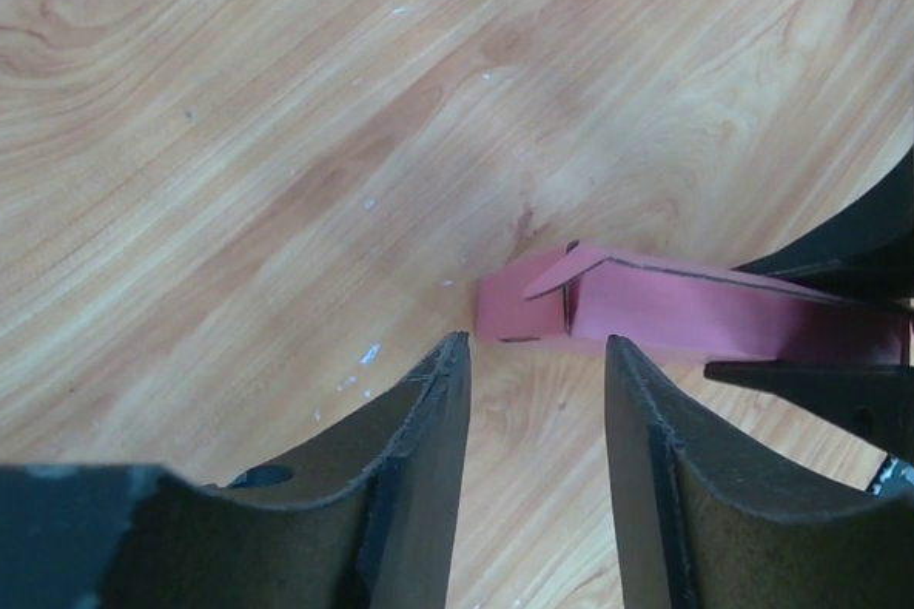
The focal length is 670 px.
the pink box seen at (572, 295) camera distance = 179 mm.
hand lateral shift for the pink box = Right: 9 mm.
